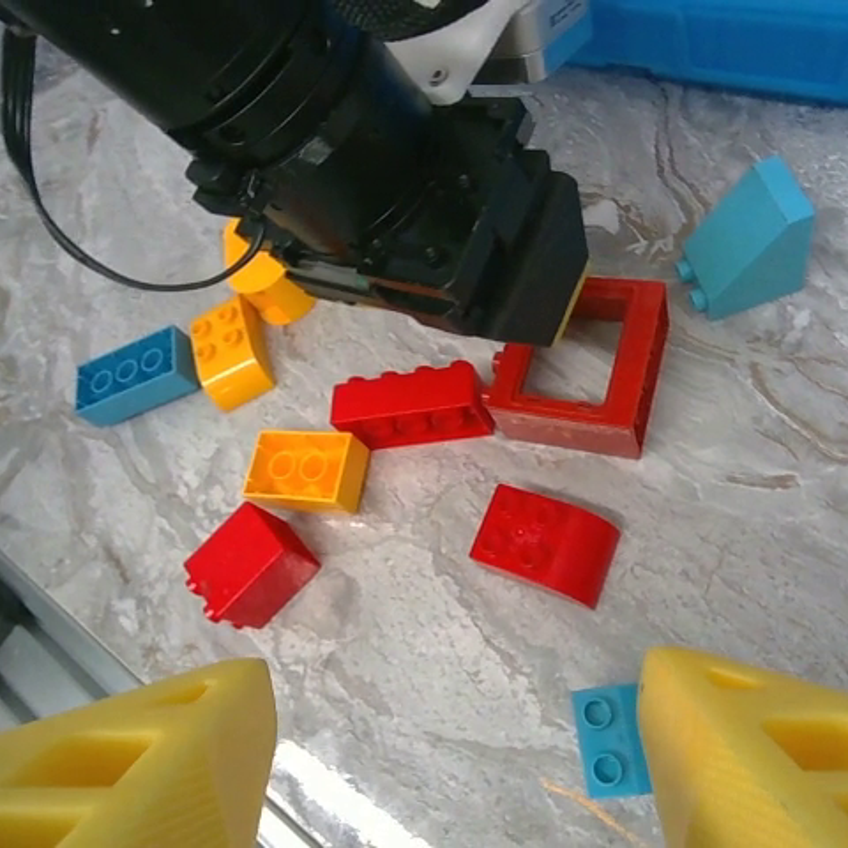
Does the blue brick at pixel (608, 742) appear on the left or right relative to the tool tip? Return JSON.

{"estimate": "right"}

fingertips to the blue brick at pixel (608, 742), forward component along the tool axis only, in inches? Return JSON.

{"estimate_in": 3.1}

